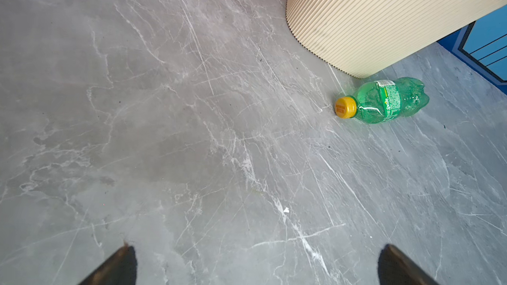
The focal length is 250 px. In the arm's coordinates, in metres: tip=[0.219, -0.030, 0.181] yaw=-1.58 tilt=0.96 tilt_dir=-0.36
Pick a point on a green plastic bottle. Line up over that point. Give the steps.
Green plastic bottle: at (386, 99)
Spot straight below the gripper: (173, 246)
Offset right in the picture ≈ 0.273 m
Offset up in the picture ≈ 0.181 m
Picture right, in the arm's axes = (cos(yaw), sin(yaw)) = (cos(-1.58), sin(-1.58)) = (-0.009, -1.000)
Picture up, in the arm's axes = (-sin(yaw), cos(yaw)) = (1.000, -0.009)
Move = offset right · picture right + offset up · picture up = 0.273 · (-0.009, -1.000) + 0.181 · (1.000, -0.009) = (0.179, -0.275) m
New position = tip + move = (0.219, -0.030) + (0.179, -0.275) = (0.398, -0.305) m
Distance to move = √(0.179² + (-0.275)²) = 0.328 m
Lined up before the move (within 0.02 m)? 0.328 ≥ 0.02, so no
